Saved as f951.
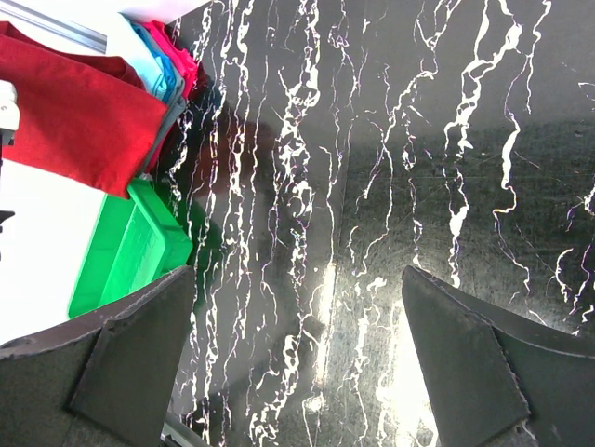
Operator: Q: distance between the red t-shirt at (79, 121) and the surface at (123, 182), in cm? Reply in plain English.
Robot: The estimated distance from the surface at (123, 182) to the red t-shirt at (79, 121) is 11.3cm.
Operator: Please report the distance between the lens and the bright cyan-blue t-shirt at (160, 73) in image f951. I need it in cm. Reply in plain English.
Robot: Along the camera's viewing axis, the bright cyan-blue t-shirt at (160, 73) in image f951 is 58.1cm out.
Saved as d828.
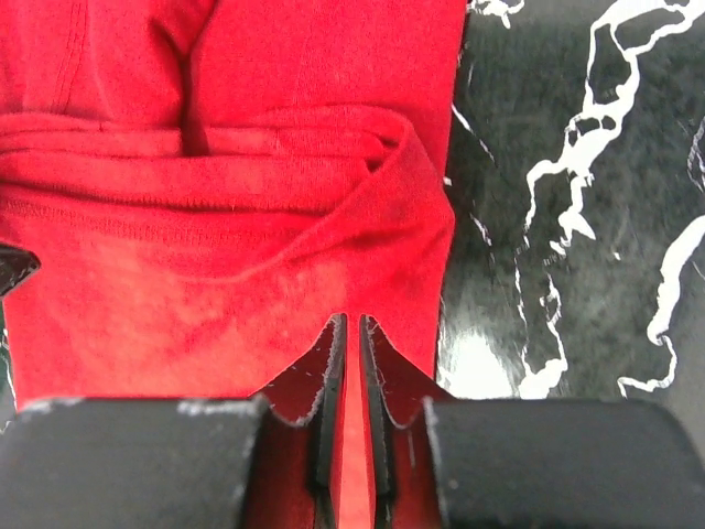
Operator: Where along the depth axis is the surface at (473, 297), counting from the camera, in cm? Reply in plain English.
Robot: In this image, the depth of the surface at (473, 297) is roughly 18.0cm.
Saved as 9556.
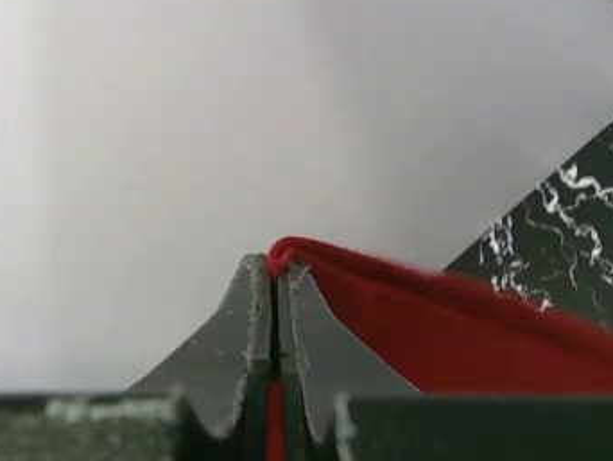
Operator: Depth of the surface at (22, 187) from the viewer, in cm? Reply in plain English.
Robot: The estimated depth of the surface at (22, 187) from the camera is 75.6cm.
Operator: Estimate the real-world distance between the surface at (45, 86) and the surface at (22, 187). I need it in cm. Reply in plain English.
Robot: Measured point to point, the surface at (45, 86) and the surface at (22, 187) are 12.3cm apart.
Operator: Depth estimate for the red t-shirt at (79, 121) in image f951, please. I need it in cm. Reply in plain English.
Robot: The z-distance from the camera to the red t-shirt at (79, 121) in image f951 is 54.6cm.
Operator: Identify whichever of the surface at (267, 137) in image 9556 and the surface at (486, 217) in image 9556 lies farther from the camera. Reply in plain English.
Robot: Of the surface at (267, 137) in image 9556 and the surface at (486, 217) in image 9556, the more distant from the viewpoint is the surface at (486, 217) in image 9556.
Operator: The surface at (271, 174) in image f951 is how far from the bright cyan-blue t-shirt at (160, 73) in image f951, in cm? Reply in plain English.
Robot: Between the bright cyan-blue t-shirt at (160, 73) in image f951 and the surface at (271, 174) in image f951, the distance is 27.3cm.
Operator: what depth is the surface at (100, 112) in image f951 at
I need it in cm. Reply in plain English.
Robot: Seen from the camera, the surface at (100, 112) in image f951 lies at a depth of 55.3cm.
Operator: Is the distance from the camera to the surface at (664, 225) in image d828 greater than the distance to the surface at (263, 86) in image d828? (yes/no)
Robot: no
